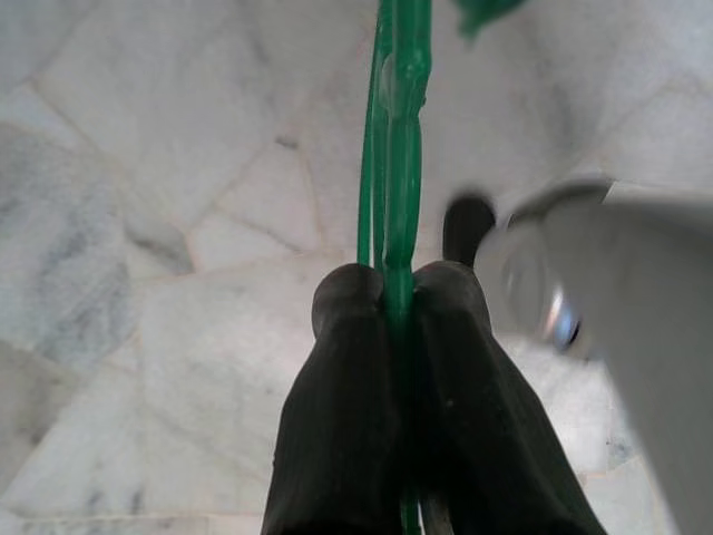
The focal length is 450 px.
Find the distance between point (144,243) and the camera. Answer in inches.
approx. 25.4in

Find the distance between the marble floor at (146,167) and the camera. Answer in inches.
approx. 24.8in

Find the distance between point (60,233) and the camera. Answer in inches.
approx. 25.7in

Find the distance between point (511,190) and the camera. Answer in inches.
approx. 23.3in

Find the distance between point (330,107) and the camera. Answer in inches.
approx. 23.5in

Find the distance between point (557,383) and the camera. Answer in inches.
approx. 24.4in

